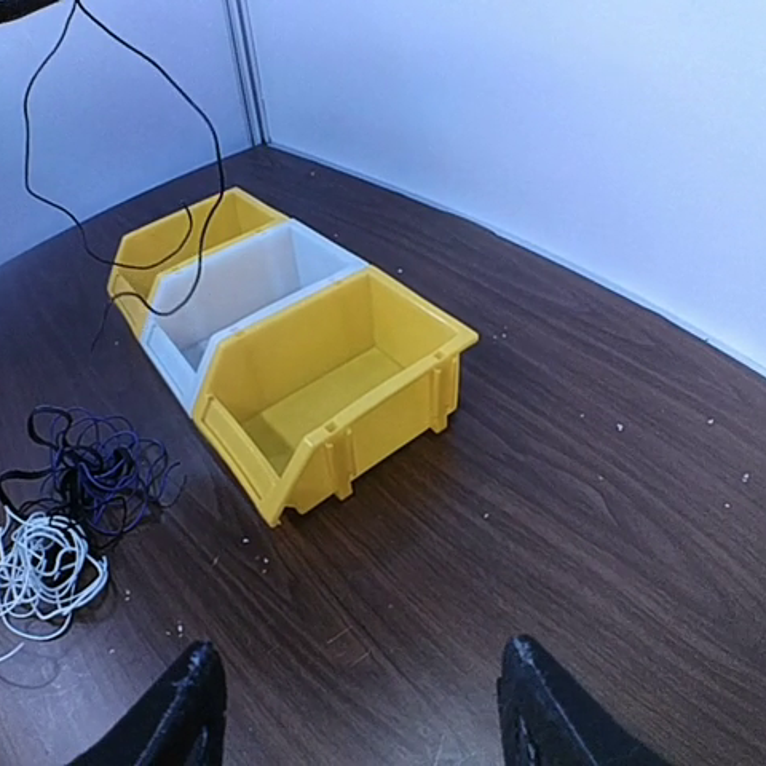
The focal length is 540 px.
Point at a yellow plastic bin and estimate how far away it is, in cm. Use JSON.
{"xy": [316, 391], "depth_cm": 44.2}
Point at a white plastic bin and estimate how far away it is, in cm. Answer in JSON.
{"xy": [288, 262], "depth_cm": 51.8}
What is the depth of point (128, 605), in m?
0.318
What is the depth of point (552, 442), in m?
0.386
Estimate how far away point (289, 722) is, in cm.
26.1
